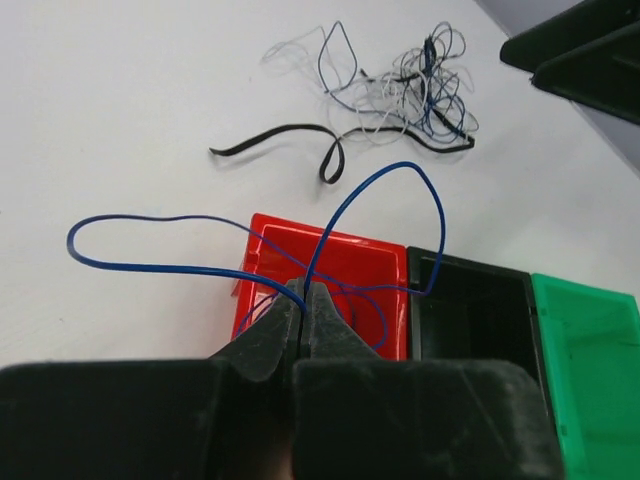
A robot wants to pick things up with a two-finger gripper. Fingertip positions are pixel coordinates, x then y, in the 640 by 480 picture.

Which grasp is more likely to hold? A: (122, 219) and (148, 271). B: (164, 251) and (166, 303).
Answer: B

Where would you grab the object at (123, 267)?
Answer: [[123, 274], [186, 260]]

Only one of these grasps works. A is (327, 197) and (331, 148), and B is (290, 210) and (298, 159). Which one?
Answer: A

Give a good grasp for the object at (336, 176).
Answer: [[312, 173], [345, 185]]

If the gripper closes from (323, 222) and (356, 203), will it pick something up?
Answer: No

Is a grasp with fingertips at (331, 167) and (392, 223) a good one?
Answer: Yes

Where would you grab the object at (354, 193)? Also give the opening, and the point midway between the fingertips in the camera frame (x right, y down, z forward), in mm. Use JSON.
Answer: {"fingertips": [[325, 195], [358, 225]], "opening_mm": 27, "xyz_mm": [12, -21, 235]}

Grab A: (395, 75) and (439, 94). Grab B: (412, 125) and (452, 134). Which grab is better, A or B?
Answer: A

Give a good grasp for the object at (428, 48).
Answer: [[399, 81], [435, 90]]

